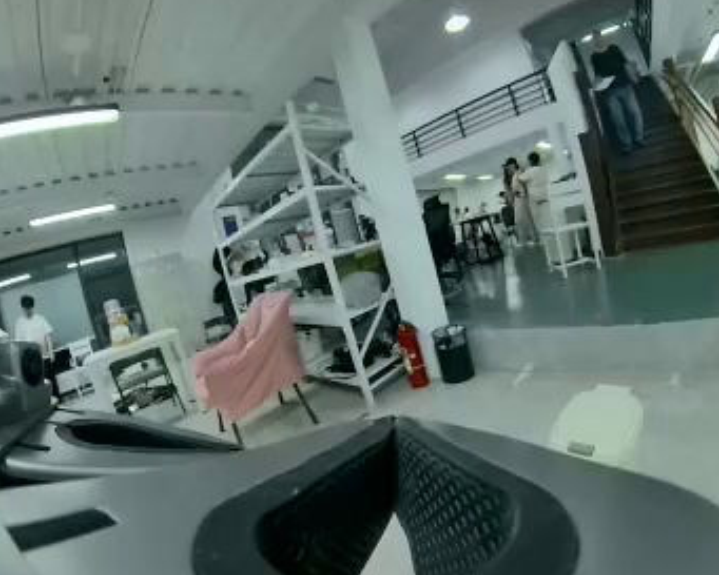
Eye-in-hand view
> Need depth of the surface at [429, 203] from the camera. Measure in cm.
It's 399.2 cm away.
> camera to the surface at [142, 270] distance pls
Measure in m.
That's 5.363 m.
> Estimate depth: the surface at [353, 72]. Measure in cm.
Roughly 188.9 cm.
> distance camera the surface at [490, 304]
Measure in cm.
Somewhere near 239.6 cm.
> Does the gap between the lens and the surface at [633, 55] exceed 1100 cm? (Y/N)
N.
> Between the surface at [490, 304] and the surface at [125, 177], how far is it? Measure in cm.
My estimate is 483.4 cm.
